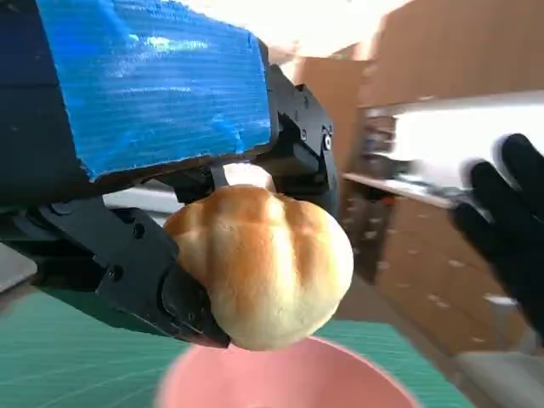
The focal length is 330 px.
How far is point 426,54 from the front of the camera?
2.520 metres

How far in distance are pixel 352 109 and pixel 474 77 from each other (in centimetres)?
173.3

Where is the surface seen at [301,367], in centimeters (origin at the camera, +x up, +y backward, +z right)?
(-15.5, -31.9, 2.9)

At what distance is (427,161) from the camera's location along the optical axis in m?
2.759

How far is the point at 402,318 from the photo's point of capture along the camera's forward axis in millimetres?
2150

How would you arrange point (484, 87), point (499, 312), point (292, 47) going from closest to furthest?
point (499, 312)
point (484, 87)
point (292, 47)

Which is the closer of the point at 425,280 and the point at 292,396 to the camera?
the point at 292,396

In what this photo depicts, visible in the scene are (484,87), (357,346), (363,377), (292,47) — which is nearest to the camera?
(363,377)

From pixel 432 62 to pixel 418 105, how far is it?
0.329 m

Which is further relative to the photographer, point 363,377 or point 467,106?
point 467,106

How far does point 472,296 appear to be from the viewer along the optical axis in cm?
170.8

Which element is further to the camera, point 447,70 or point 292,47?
point 292,47

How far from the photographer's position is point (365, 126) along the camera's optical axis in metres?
3.728

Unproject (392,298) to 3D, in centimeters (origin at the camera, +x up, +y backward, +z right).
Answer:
(-64.0, -229.4, 83.8)

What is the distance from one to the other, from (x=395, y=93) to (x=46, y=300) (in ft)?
9.678

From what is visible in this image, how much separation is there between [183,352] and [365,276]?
258.6 cm

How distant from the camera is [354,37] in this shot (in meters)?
4.043

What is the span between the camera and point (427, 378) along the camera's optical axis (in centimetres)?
45.9

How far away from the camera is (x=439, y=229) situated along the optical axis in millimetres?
2006

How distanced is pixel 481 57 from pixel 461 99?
25.6 centimetres

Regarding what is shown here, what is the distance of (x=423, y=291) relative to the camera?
2027mm

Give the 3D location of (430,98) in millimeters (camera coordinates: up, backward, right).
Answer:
(784, -2405, 1159)

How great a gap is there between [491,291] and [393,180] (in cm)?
140.4
